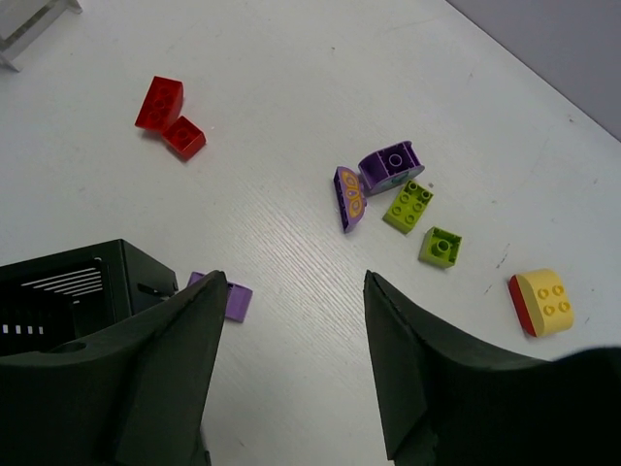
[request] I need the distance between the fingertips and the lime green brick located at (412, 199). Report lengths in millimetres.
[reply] 280
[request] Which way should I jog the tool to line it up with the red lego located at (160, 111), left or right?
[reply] left
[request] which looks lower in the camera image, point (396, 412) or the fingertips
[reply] point (396, 412)
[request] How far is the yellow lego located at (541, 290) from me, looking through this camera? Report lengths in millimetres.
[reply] 359
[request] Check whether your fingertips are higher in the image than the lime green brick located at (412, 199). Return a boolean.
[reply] false
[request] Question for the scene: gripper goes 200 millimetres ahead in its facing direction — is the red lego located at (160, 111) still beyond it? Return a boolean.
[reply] true
